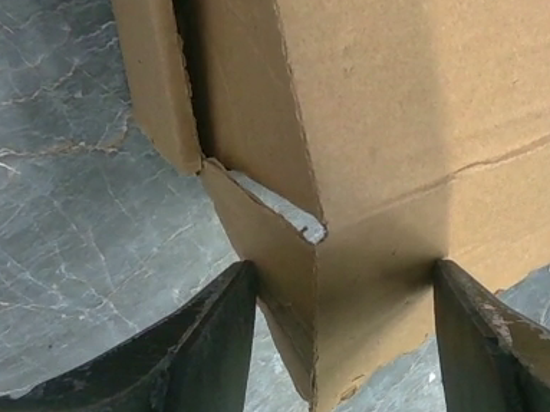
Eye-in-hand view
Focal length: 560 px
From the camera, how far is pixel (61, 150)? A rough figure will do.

about 188 millimeters

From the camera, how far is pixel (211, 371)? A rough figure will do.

about 102 millimeters

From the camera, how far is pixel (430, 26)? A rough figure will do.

about 112 millimeters

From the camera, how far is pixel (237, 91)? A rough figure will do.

about 120 millimeters

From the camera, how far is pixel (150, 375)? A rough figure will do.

about 80 millimeters

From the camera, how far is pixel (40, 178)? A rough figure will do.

about 188 millimeters

